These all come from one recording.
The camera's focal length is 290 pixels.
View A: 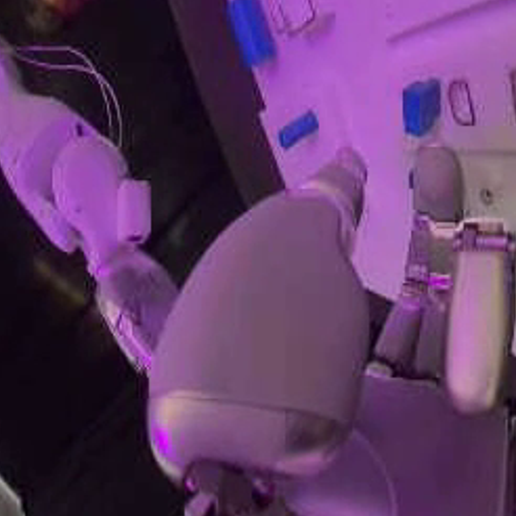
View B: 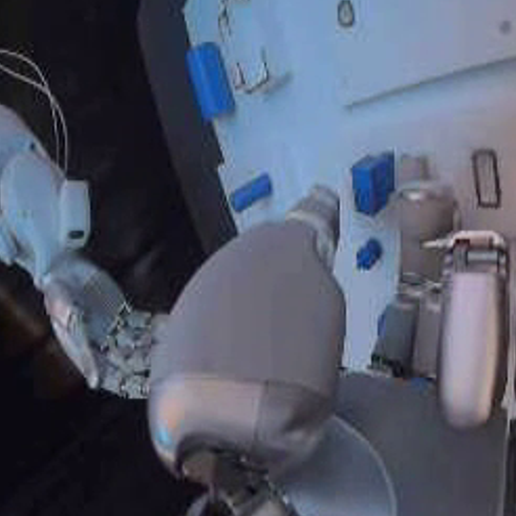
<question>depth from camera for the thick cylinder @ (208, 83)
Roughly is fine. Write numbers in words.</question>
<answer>Twenty-five centimetres.</answer>
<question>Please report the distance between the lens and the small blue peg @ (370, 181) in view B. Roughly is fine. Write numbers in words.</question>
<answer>Thirteen centimetres.</answer>
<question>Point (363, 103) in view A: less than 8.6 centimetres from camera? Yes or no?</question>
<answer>No.</answer>
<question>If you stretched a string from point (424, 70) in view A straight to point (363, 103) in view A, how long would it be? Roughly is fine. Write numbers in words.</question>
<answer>Six centimetres.</answer>
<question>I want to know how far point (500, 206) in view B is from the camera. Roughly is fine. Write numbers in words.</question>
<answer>Ten centimetres.</answer>
